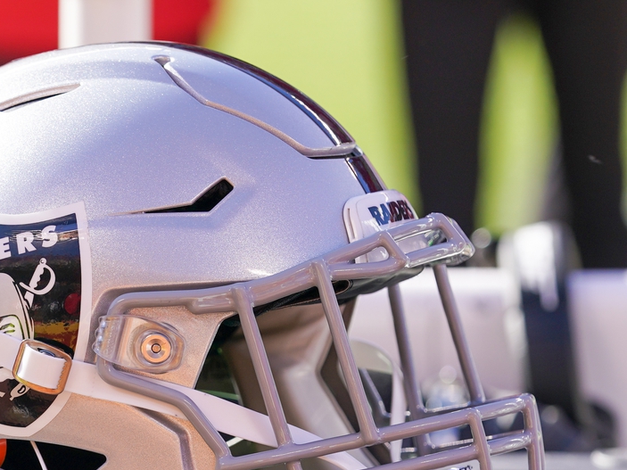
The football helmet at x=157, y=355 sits 82 centimetres from the camera.
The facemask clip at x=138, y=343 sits 82 centimetres from the camera.
